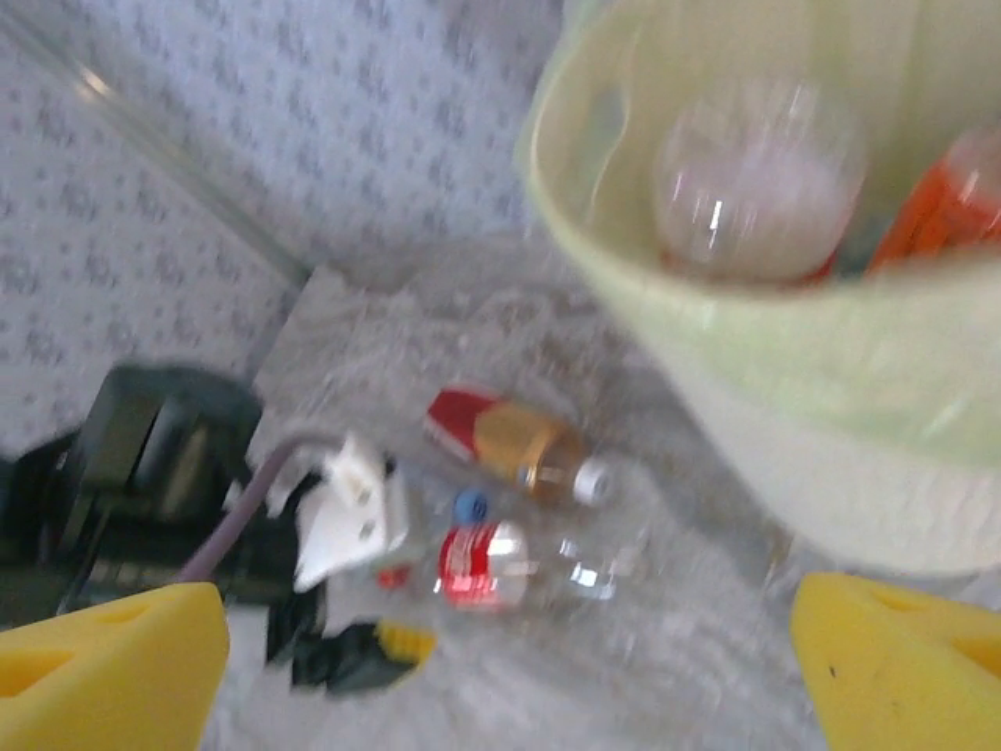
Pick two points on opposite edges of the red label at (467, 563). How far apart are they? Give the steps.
Physical span: about 5.9 cm
Edges: (466, 527), (469, 606)
Apparent span = sqrt((469 - 466)^2 + (606 - 527)^2) = 79 px
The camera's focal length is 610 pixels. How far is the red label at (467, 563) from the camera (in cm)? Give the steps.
Distance = focal length * physical span / apparent span = 610 * 5.9 / 79 = 45.6 cm
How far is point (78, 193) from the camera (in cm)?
74.2
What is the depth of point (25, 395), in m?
0.699
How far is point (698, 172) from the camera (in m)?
0.199
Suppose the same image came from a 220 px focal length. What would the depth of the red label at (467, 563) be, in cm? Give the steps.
Distance = focal length * physical span / apparent span = 220 * 5.9 / 79 = 16.4 cm
